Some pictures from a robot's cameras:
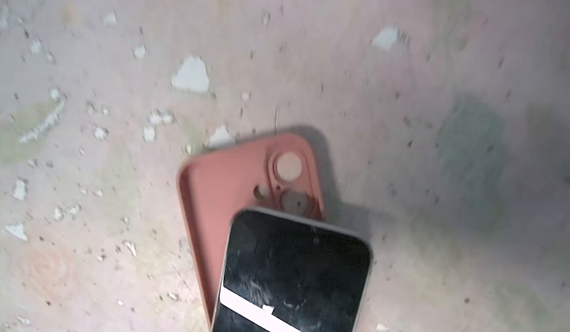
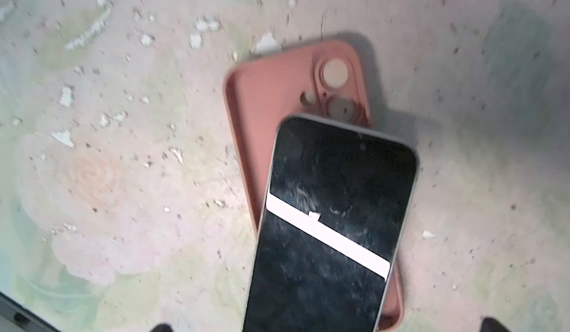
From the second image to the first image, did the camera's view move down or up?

up

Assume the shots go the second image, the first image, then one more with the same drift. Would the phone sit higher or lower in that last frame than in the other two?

lower

